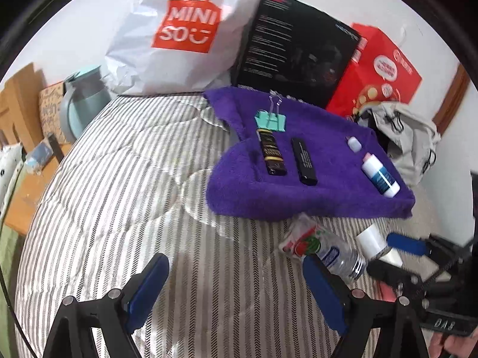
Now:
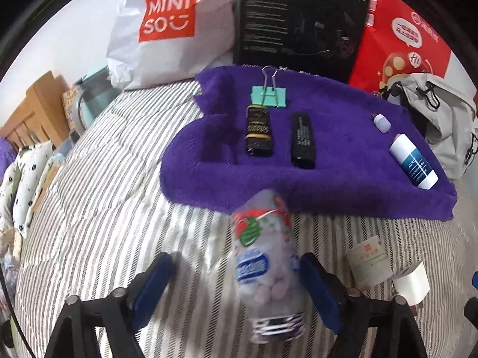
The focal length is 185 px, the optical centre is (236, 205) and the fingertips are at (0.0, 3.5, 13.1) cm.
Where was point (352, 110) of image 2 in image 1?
[333, 134]
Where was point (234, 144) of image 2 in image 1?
[257, 164]
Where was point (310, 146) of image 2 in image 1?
[312, 168]
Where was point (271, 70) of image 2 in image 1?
[276, 98]
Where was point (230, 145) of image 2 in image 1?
[256, 166]
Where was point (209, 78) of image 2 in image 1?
[220, 98]
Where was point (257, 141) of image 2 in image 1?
[276, 163]
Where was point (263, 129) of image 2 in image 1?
[278, 152]
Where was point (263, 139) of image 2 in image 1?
[279, 161]
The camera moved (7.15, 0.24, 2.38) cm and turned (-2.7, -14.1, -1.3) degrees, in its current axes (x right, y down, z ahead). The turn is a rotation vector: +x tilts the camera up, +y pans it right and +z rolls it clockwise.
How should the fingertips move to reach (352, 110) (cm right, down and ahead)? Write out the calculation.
Same point in image 1: (333, 134)
Lens distortion: too large to triangulate
Depth by eye ≈ 21.5 cm
Right of the camera ≈ 18.1 cm
Down from the camera ≈ -14.7 cm
From the fingertips = (right, down, depth) - fingertips = (18.1, -14.7, 21.5) - (0.0, 3.5, 13.1) = (18.1, -18.2, 8.4) cm
Would closing now pinch that exact spot? no
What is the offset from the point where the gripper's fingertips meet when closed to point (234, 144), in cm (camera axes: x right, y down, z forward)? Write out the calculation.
Same point in image 1: (257, 164)
Lens distortion: small
Corrected for the turn = (257, 164) rotated by (2.7, 14.1, 1.3) degrees = (307, 153)
Shift in x = 307 - 234 = 73 px
Pixels from centre = 307 - 236 = 71 px
Depth = (focal length × move right - pixels from centre × move ahead) / shift = (185 × 7.15 - 71 × 2.38) / 73 = (1322.75 - 168.98) / 73 = 1153.77 / 73 = 15.8 cm
Right of the camera ≈ -0.1 cm
Down from the camera ≈ -5.5 cm
From the fingertips = (right, down, depth) - fingertips = (-0.1, -5.5, 15.8) - (0.0, 3.5, 13.1) = (-0.1, -9.0, 2.7) cm
Would closing now pinch that exact spot? no
